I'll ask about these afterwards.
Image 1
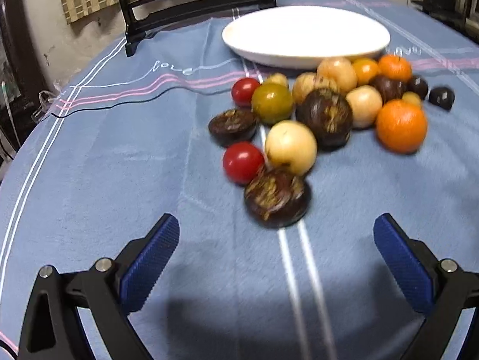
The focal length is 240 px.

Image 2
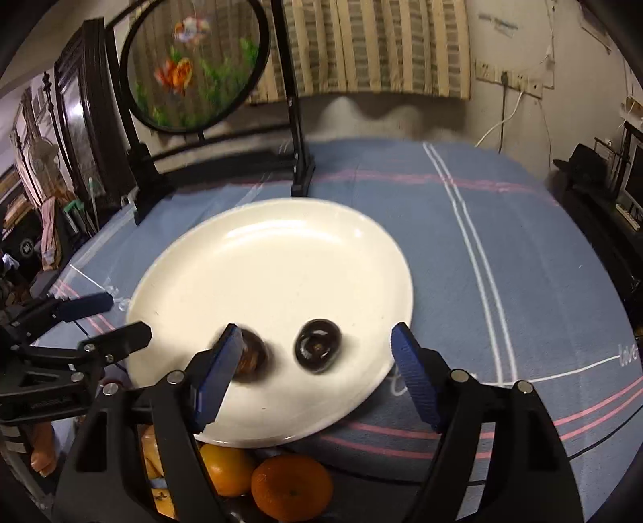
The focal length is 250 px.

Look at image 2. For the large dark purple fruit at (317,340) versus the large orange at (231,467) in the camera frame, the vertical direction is up.
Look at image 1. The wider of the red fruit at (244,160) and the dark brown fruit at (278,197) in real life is the dark brown fruit.
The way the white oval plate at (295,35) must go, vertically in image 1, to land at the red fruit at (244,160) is down.
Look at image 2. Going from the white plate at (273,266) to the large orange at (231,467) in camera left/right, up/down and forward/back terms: 0.4 centimeters to the left, 11.1 centimeters down and 14.8 centimeters back.
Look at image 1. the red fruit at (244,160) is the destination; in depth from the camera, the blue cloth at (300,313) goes farther
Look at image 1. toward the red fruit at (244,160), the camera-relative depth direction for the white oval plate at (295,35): closer
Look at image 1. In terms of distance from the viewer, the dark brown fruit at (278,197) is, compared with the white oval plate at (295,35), closer.
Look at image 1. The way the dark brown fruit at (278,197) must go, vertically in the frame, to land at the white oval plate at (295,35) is up.
